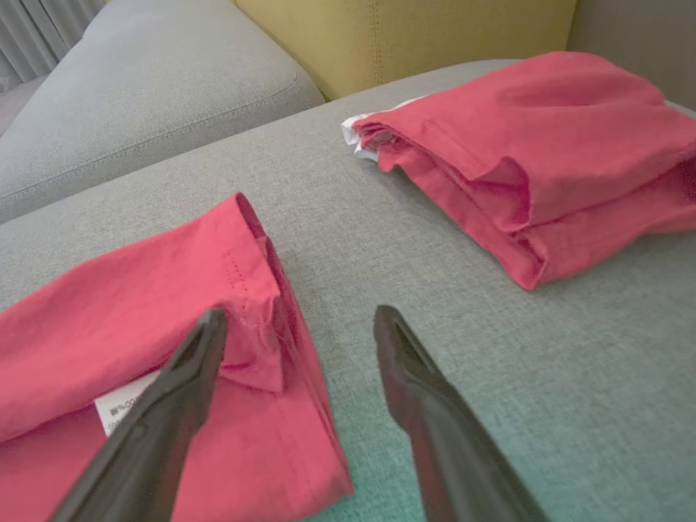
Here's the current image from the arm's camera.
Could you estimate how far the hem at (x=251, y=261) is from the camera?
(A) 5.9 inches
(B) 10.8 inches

A

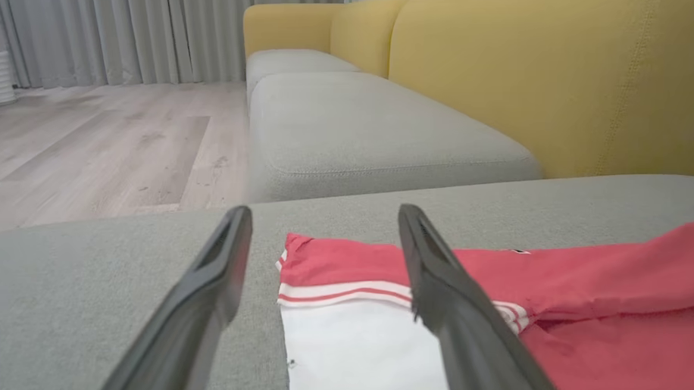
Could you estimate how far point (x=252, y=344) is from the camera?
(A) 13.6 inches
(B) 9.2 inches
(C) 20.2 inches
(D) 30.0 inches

B

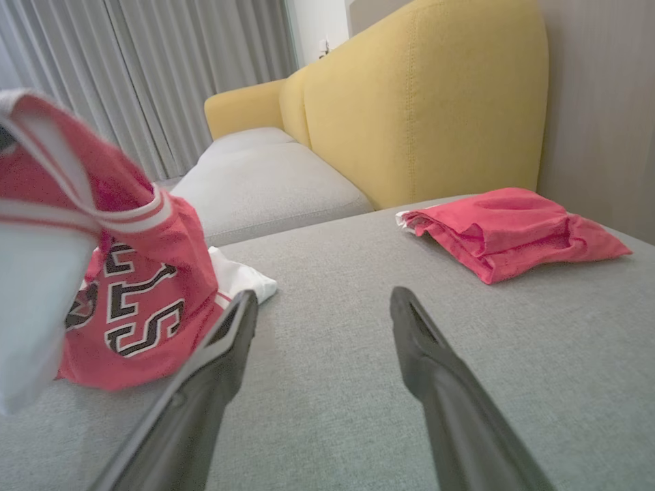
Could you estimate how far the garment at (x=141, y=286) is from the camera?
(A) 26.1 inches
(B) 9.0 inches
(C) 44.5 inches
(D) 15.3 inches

B

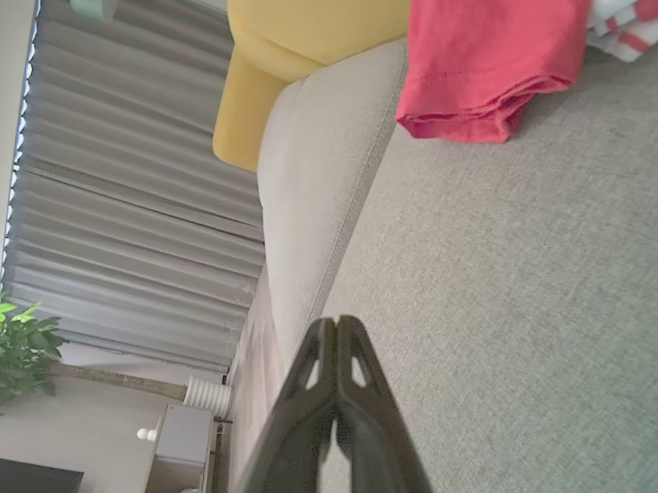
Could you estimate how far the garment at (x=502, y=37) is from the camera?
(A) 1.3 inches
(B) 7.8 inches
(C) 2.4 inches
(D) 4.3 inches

B

